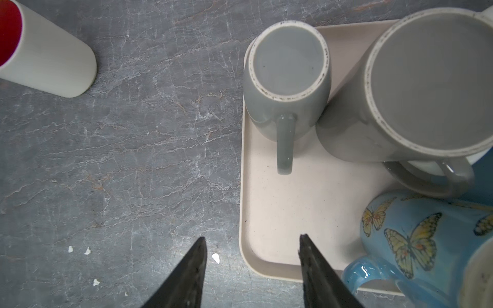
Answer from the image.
The depth of the tray at (293,213) is 20.5 cm.
Compared with the fingertips, the tray at (293,213) sits off to the side by 5.1 cm right.
